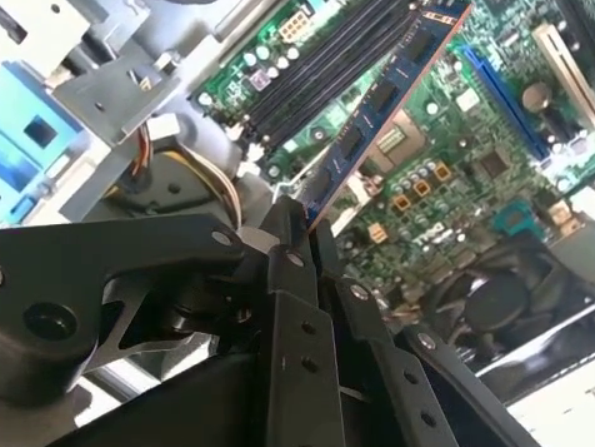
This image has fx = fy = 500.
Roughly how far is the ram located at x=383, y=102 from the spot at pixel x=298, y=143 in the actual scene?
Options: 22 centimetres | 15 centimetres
22 centimetres
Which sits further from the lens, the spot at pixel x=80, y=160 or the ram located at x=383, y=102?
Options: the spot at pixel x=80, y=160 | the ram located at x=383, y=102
the spot at pixel x=80, y=160
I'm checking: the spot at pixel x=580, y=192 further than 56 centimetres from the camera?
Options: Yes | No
No
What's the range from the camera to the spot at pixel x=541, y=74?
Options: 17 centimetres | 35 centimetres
35 centimetres
